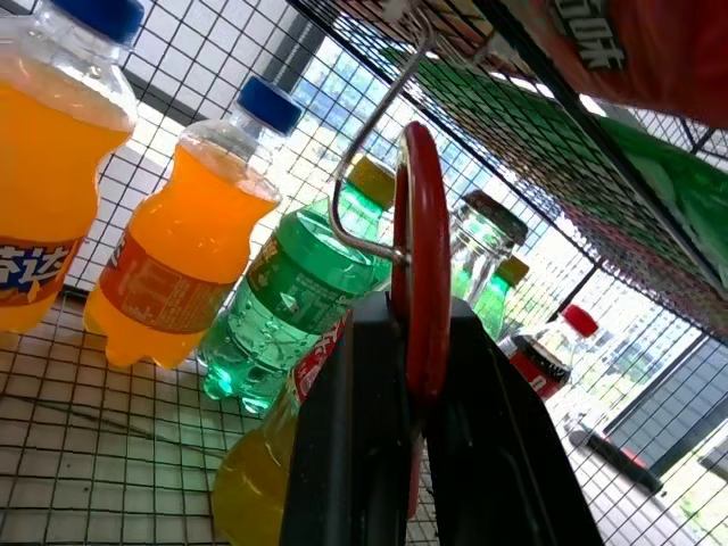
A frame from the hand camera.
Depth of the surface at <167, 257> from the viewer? 0.224 metres.
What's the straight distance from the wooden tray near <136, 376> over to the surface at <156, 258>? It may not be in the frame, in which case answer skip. skip
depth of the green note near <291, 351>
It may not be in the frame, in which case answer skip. skip
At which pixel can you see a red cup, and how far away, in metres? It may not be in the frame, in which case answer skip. skip
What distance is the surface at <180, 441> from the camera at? 0.230 metres.
